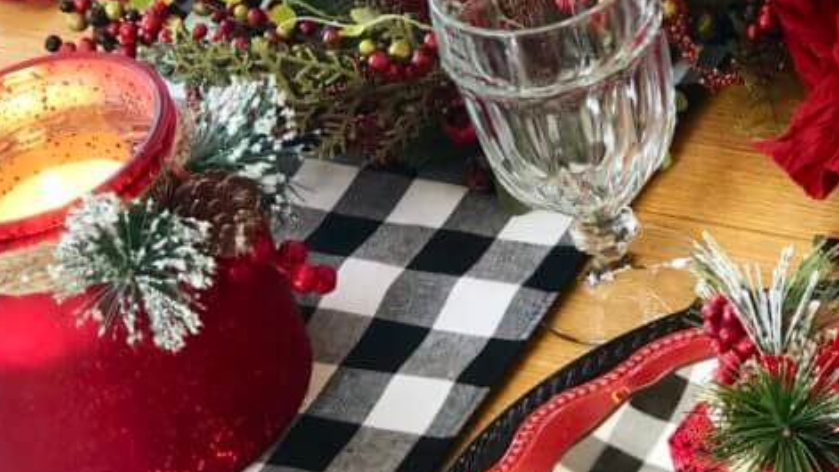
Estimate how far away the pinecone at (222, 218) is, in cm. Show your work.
Endpoints: (174, 209), (264, 209)
Real span ~ 3.4 cm
Apparent span = 264 - 174 = 90 px
Focal length ~ 2200 px
Distance = focal length * real span / apparent span = 2200 * 3.4 / 90 = 83.1 cm
